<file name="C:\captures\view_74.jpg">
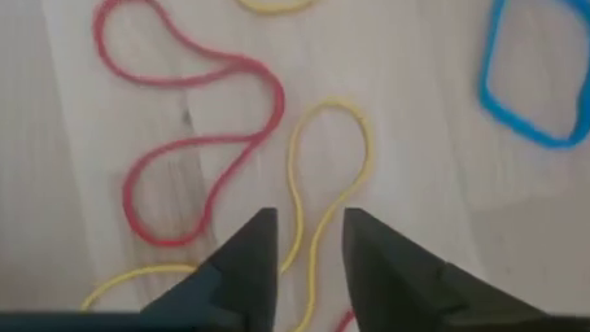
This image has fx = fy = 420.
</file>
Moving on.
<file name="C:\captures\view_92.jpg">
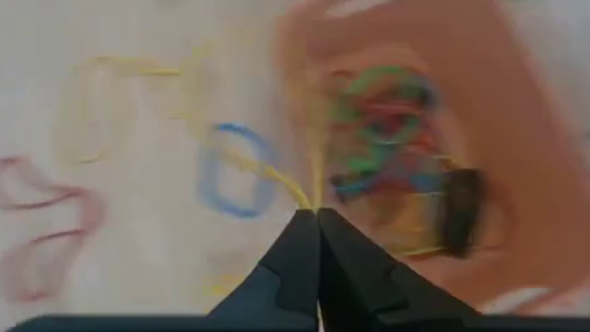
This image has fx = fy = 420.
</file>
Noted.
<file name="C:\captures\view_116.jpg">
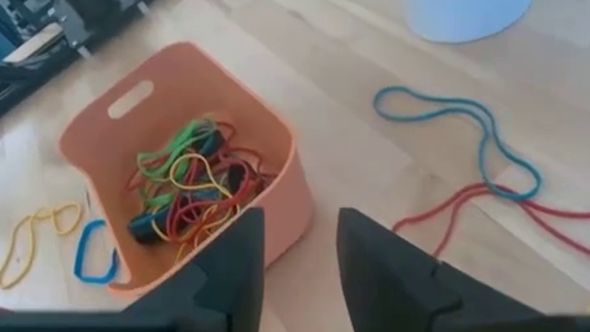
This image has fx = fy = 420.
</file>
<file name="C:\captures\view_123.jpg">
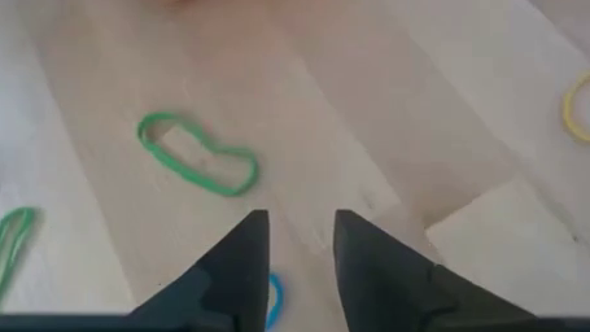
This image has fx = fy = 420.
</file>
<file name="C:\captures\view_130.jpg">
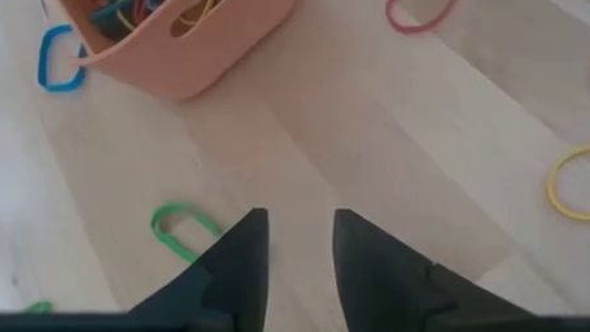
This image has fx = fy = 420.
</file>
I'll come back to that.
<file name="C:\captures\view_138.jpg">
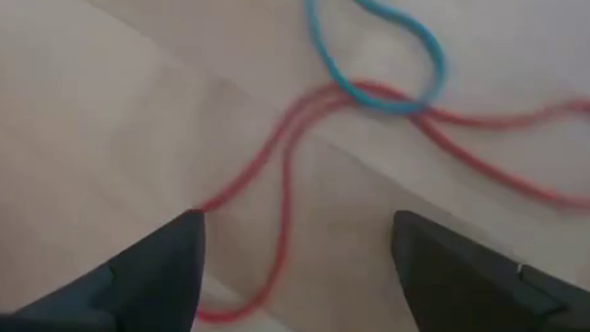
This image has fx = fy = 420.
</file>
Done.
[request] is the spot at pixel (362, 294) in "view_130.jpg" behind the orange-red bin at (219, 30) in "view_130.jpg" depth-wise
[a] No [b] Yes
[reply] [a]
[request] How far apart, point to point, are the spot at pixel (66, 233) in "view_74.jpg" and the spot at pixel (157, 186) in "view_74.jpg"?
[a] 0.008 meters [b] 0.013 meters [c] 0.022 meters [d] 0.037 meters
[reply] [d]
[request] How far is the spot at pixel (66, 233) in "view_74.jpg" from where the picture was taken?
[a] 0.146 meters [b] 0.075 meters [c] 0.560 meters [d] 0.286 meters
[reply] [a]
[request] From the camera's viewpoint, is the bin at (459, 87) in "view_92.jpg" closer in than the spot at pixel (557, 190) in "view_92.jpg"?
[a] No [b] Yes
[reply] [a]
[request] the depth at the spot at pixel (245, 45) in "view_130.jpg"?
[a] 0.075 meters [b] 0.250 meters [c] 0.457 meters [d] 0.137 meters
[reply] [b]
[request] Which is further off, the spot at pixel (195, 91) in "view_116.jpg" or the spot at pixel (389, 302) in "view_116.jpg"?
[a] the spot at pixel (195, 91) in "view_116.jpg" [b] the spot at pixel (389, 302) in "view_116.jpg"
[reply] [a]
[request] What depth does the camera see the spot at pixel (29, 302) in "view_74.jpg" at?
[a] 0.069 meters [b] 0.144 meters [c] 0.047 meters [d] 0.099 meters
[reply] [b]
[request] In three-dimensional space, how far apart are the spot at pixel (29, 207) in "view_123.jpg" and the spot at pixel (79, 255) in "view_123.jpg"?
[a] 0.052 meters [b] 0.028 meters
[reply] [a]
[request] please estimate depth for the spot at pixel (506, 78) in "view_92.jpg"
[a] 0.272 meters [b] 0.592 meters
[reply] [a]
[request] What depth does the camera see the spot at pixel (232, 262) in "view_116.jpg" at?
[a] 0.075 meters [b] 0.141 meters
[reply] [a]
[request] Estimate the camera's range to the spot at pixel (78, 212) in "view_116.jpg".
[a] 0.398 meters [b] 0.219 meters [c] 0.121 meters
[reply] [a]
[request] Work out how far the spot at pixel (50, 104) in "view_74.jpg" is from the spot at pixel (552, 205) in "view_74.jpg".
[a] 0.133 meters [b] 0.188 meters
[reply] [b]
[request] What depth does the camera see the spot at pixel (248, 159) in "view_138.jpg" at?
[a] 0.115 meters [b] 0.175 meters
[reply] [a]
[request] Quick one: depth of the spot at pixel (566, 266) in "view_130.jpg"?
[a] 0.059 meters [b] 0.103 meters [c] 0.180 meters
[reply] [c]
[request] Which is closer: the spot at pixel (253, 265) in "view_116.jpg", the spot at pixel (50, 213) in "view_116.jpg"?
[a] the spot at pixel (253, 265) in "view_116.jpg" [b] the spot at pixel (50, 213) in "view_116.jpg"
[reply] [a]
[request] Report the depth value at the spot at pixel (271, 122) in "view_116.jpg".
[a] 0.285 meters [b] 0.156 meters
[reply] [a]
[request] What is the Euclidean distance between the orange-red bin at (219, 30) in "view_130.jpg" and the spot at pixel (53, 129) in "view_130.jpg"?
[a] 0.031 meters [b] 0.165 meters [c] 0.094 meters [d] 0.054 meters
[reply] [b]
